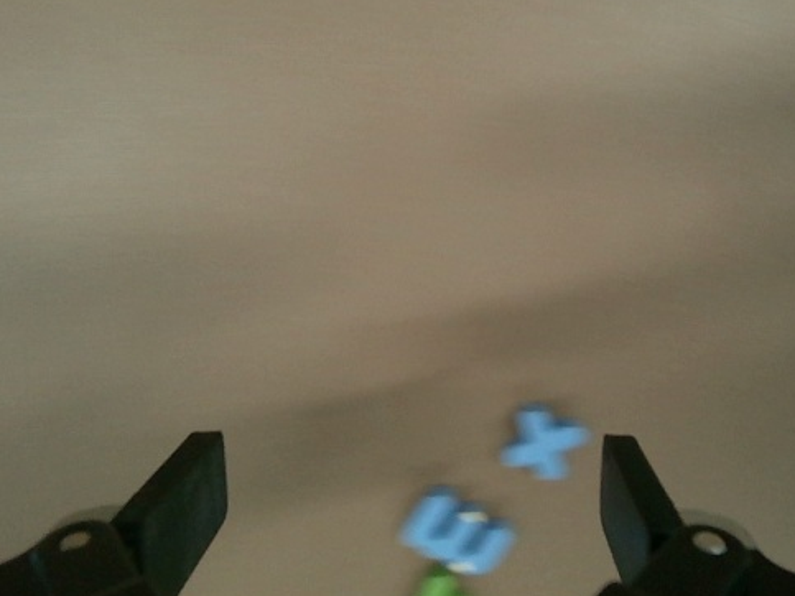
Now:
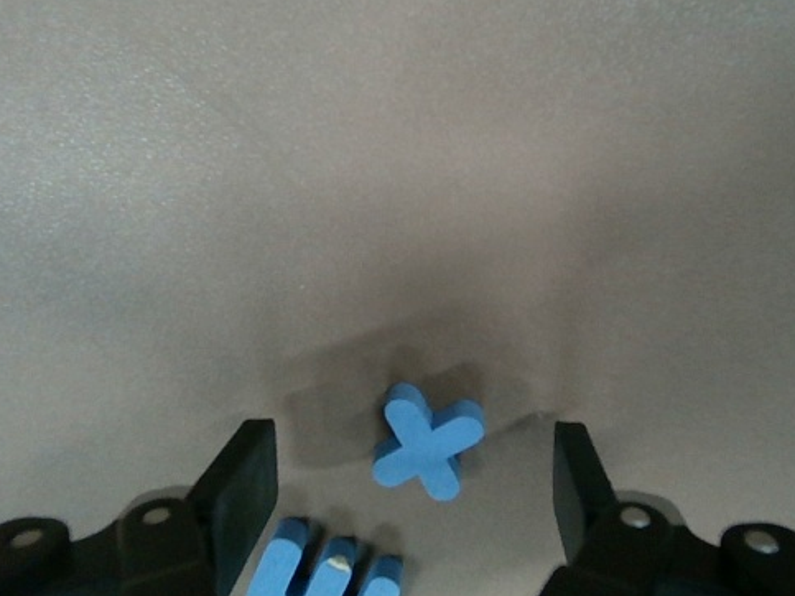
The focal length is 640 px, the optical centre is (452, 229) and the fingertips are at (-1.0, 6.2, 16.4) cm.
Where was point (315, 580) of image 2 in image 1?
[451, 527]
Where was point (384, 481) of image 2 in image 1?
[513, 462]
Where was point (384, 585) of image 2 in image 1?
[502, 534]
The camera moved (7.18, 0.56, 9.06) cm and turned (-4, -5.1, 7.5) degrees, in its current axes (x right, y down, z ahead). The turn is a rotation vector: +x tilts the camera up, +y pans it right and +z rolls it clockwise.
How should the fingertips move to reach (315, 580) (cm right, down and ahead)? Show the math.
Same point in image 1: (451, 527)
Lens distortion: small
Without the rotation = (451, 527) rotated by (4, 5.1, -7.5) degrees = (542, 470)
Disparity in x = 542 - 315 = 227 px
Pixels from centre = 542 - 452 = 90 px
Depth = (focal length · move right - pixels from centre · move ahead) / disparity = (640 · 7.18 - 90 · 9.06) / 227 = (4595.2 - 815.4) / 227 = 3779.8 / 227 = 16.7 cm
Right of the camera = (x - centre x) · depth / focal length = (315 - 452) · 16.7 / 640 = -3.6 cm
Down from the camera = (y - centre y) · depth / focal length = (580 - 229) · 16.7 / 640 = 9.2 cm
Offset = (right, down, depth) - fingertips = (-3.6, 9.2, 16.7) - (-1.0, 6.2, 16.4) = (-2.6, 3.0, 0.3) cm
If I closed now, would that point be between the fingertips? no
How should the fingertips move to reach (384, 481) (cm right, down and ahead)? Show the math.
Same point in image 1: (513, 462)
Lens distortion: small
Without the rotation = (513, 462) rotated by (4, 5.1, -7.5) degrees = (596, 402)
Disparity in x = 596 - 384 = 212 px
Pixels from centre = 596 - 452 = 144 px
Depth = (focal length · move right - pixels from centre · move ahead) / disparity = (640 · 7.18 - 144 · 9.06) / 212 = (4595.2 - 1304.64) / 212 = 3290.56 / 212 = 15.5 cm
Right of the camera = (x - centre x) · depth / focal length = (384 - 452) · 15.5 / 640 = -1.6 cm
Down from the camera = (y - centre y) · depth / focal length = (481 - 229) · 15.5 / 640 = 6.1 cm
Offset = (right, down, depth) - fingertips = (-1.6, 6.1, 15.5) - (-1.0, 6.2, 16.4) = (-0.6, -0.1, -0.9) cm
If I closed now, would that point be between the fingertips? yes
